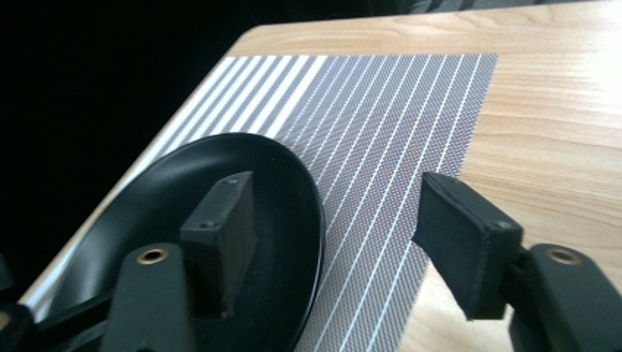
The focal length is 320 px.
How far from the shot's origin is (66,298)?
22.6cm

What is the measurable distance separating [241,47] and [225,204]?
0.361 m

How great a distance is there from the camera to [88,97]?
0.612 m

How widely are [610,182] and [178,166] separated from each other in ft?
0.936

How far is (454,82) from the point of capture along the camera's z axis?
0.236 metres

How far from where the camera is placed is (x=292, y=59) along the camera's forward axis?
33.6cm

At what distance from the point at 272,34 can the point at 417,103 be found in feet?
0.740

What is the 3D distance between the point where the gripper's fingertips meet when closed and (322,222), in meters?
0.070

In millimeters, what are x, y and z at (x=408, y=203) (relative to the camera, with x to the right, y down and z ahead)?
(60, 17, 196)

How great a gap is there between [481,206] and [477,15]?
0.254 meters

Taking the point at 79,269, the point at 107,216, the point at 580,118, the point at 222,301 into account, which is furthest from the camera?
the point at 107,216

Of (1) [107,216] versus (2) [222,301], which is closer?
(2) [222,301]

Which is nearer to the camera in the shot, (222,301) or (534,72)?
(222,301)

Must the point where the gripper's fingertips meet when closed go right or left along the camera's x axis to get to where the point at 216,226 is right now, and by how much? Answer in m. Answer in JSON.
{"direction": "left", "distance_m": 0.030}

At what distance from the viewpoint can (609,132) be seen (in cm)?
17.5

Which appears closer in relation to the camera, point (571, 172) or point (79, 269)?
point (571, 172)

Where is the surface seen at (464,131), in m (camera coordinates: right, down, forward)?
(0.101, -0.029, 0.209)

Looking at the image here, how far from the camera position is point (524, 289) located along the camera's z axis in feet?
0.226

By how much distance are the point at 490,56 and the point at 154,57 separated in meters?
0.710

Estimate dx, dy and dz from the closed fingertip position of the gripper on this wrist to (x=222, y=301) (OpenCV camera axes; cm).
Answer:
(-3.0, 2.3, -3.7)

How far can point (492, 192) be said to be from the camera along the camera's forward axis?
0.180 meters

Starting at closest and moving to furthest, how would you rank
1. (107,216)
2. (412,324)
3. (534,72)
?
(412,324) < (534,72) < (107,216)

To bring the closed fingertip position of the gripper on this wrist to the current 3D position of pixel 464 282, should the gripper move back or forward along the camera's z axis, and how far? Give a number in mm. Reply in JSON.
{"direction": "back", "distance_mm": 30}

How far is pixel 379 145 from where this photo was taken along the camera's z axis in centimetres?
22.9

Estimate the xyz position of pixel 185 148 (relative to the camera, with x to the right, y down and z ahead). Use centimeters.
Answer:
(-10.5, -2.2, 26.7)

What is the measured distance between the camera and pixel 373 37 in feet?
1.003

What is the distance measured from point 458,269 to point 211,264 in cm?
6.4
